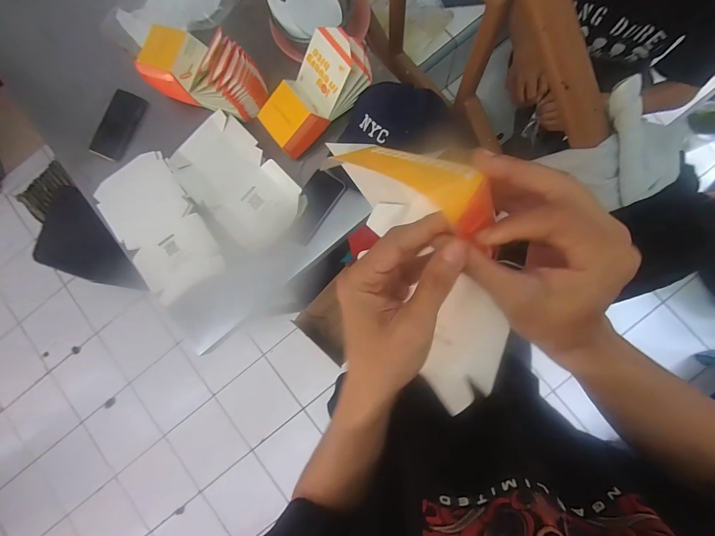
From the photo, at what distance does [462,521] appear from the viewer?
0.233 m

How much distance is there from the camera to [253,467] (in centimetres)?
153.6

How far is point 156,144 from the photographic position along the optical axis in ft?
2.355

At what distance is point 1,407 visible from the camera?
4.922 ft

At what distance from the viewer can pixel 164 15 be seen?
72.4 cm

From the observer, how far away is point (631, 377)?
0.276 metres

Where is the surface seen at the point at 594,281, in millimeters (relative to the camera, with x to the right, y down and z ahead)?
(138, 8, 189)

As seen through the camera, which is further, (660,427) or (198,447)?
(198,447)

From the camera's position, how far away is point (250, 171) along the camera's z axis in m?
0.663

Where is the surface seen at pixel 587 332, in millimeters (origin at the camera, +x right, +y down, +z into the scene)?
(153, 43, 215)

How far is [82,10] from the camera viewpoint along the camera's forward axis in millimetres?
763

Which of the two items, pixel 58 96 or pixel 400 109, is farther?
pixel 58 96

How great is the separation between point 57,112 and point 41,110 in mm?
36

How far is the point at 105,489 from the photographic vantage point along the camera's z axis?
4.684 feet

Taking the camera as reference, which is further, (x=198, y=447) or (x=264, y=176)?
(x=198, y=447)

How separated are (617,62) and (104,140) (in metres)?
1.236

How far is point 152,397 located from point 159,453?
248mm

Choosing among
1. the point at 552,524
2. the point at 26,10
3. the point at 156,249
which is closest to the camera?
the point at 552,524

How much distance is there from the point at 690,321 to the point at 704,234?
36.5 centimetres

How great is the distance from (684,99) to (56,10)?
1.471 meters

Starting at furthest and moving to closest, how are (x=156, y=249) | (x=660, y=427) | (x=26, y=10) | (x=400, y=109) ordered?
1. (x=26, y=10)
2. (x=156, y=249)
3. (x=400, y=109)
4. (x=660, y=427)

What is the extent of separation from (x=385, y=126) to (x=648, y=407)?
0.547 metres

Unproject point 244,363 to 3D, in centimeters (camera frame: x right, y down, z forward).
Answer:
(-50.3, 42.0, 142.6)
